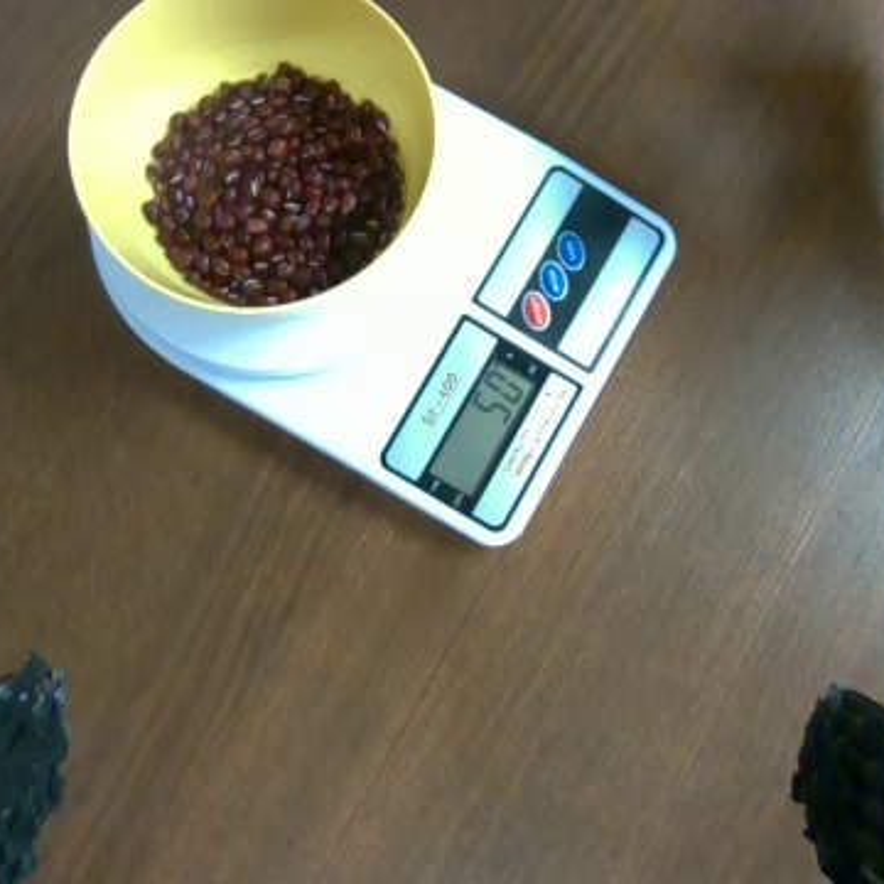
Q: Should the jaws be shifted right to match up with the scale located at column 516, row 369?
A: yes
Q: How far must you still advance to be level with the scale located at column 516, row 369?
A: 22.5 centimetres.
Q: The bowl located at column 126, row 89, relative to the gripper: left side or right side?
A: Left!
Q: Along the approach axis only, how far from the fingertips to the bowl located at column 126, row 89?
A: Still 22.8 centimetres.
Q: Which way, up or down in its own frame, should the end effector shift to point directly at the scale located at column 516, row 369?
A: Move down.
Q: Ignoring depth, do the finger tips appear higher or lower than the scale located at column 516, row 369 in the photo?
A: In the photo, the finger tips appear lower than the scale located at column 516, row 369.
